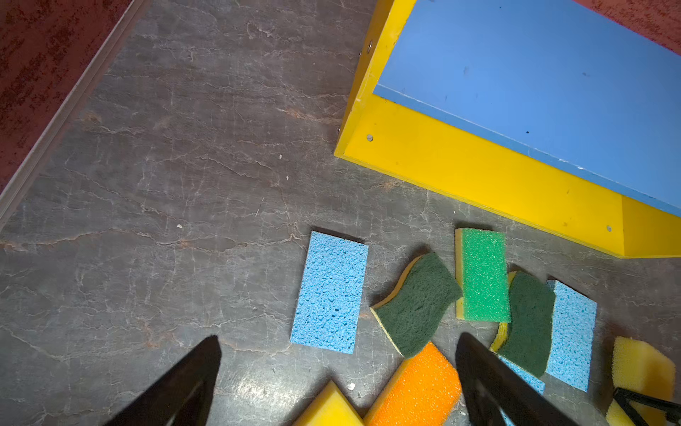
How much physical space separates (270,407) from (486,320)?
0.30 m

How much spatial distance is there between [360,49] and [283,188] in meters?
0.25

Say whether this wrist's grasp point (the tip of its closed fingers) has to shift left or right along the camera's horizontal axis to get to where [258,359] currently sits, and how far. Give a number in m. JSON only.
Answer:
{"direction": "left", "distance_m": 0.090}

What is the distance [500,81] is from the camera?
232 millimetres

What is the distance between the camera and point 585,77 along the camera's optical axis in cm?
25.6

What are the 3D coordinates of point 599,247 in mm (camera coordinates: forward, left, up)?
(388, -424, -55)

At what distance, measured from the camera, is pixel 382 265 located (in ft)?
1.06

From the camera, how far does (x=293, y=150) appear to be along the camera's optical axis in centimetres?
32.9

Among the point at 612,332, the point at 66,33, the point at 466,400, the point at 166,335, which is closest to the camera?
the point at 466,400

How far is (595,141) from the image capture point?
9.46 inches

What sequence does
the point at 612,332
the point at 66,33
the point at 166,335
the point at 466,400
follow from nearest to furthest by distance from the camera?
the point at 466,400
the point at 166,335
the point at 66,33
the point at 612,332

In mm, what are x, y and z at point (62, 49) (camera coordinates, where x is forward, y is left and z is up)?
(308, 354, 194)

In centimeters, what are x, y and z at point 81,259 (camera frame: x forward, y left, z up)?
(25.7, 27.6, -4.9)

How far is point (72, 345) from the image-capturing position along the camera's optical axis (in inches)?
9.52

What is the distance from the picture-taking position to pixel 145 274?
0.27 meters

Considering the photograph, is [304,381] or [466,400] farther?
[304,381]

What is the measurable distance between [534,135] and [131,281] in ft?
1.43

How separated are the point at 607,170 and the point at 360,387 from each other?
0.34m

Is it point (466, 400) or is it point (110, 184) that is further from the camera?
point (110, 184)

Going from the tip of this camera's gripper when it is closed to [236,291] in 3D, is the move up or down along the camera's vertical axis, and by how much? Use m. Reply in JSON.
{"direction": "down", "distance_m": 0.037}

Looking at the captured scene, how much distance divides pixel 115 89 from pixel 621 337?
0.77m

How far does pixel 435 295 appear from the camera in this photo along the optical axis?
0.30 m

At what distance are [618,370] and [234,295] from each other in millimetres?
537

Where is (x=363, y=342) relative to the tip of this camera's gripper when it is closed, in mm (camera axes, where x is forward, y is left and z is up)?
(204, -32, -101)

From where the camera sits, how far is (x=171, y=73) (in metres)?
0.32

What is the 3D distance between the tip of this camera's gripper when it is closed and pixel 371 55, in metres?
0.19

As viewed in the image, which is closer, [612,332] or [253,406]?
[253,406]
